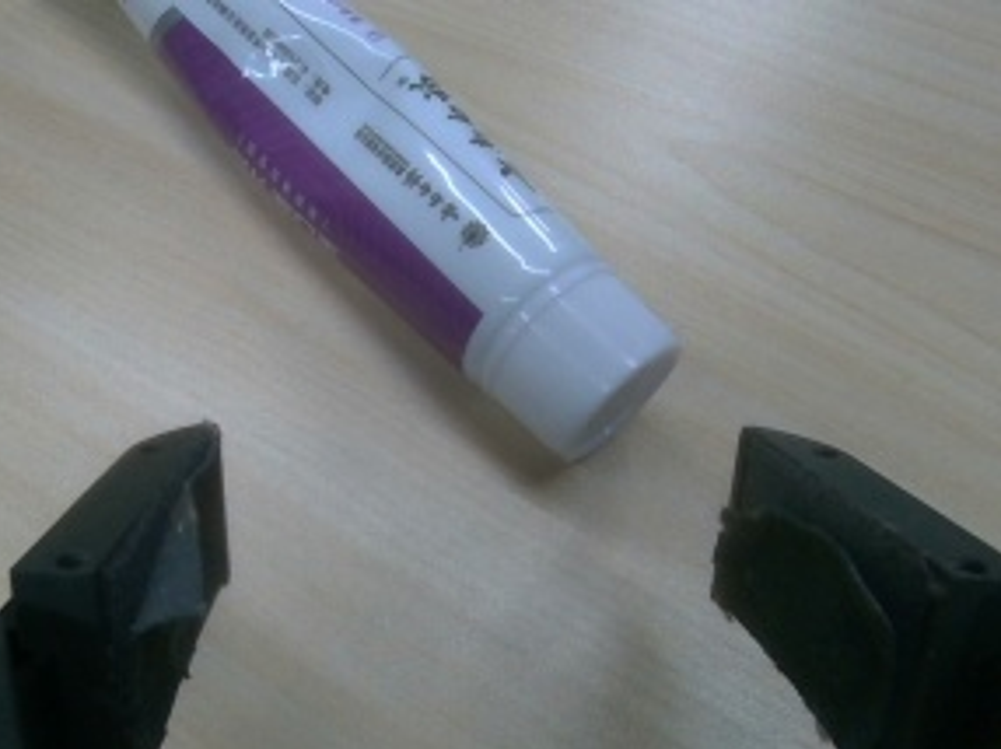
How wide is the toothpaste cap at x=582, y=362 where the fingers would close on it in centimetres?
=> 2.6 cm
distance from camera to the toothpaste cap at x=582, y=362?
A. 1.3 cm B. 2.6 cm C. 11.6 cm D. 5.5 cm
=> C.
